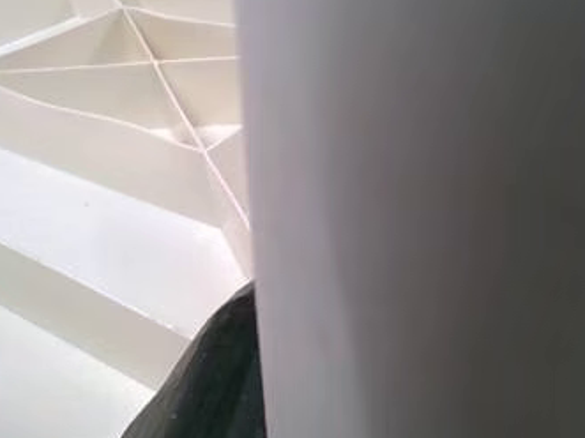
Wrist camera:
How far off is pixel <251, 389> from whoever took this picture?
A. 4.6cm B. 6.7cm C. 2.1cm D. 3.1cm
B.
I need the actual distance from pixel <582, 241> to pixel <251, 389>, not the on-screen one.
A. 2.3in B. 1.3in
B.
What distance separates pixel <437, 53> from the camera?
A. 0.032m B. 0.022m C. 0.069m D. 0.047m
D.
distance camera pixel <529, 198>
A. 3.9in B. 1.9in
B.
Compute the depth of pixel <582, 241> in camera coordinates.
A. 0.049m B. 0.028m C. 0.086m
A.
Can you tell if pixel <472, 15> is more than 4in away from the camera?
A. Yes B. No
B.
